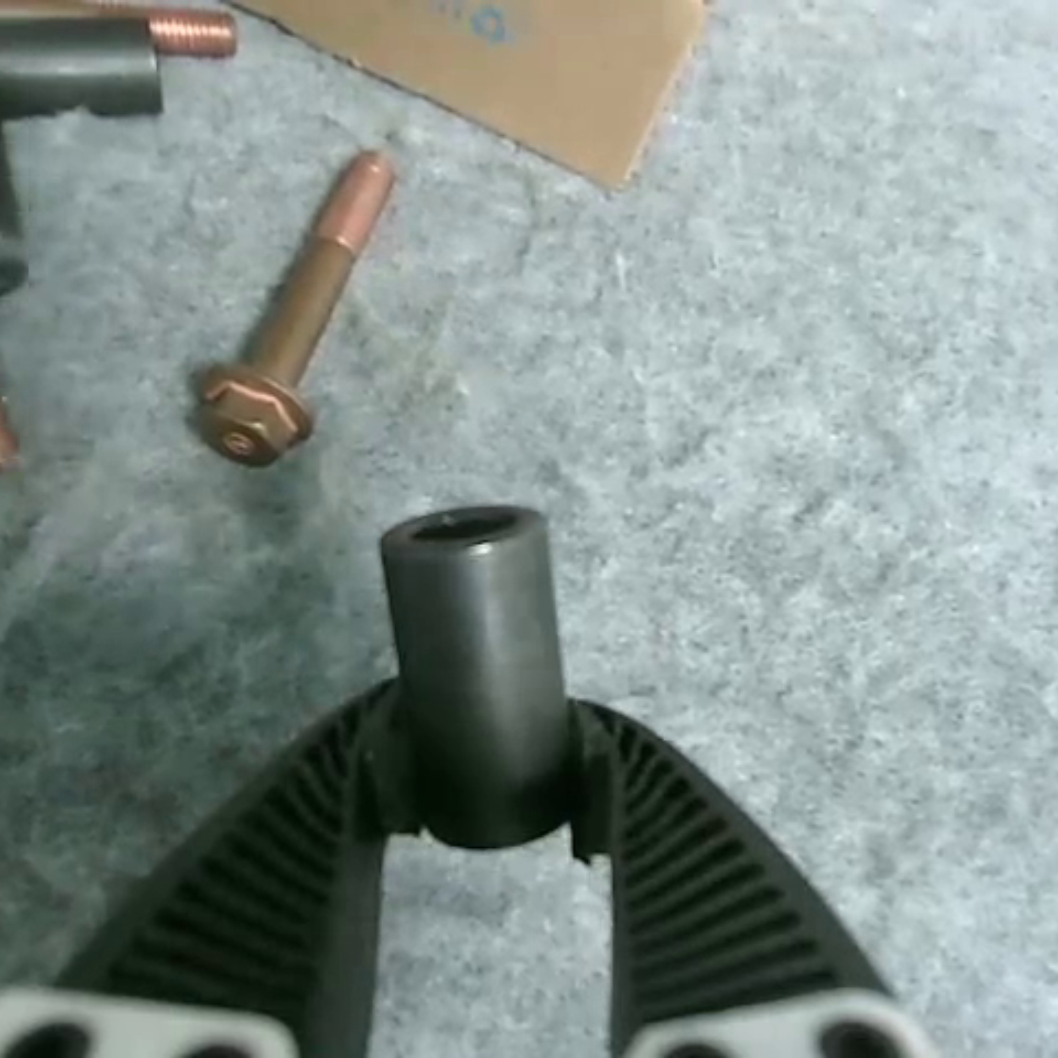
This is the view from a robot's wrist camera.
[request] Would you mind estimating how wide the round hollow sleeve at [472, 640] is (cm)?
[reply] 1.9 centimeters
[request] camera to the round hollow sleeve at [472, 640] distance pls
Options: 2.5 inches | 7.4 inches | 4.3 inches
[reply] 4.3 inches
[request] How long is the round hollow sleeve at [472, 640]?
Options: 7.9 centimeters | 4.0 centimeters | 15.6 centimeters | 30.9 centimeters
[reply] 4.0 centimeters
